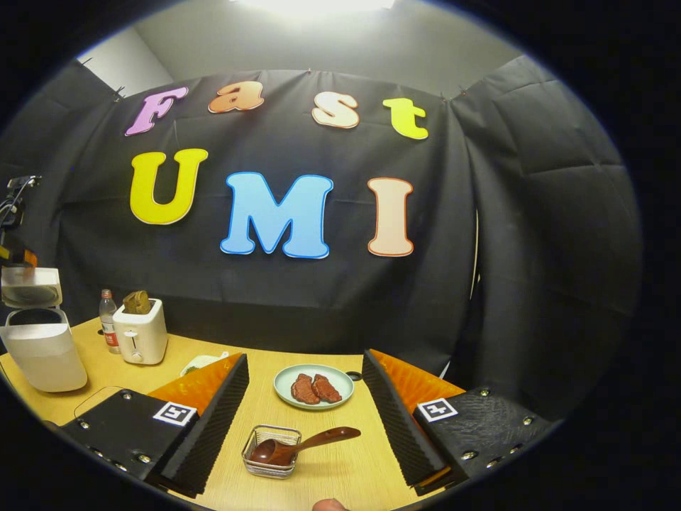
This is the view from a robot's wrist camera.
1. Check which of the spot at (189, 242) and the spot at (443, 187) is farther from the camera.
The spot at (443, 187)
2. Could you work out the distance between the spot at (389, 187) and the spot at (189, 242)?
About 73.8 cm
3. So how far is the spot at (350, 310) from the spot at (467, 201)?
About 67.8 cm
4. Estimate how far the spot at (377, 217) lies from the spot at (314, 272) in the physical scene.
About 30.2 cm
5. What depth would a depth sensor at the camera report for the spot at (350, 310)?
About 74.5 cm
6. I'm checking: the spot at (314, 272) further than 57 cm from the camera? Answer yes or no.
Yes
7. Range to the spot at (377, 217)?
About 77.7 cm
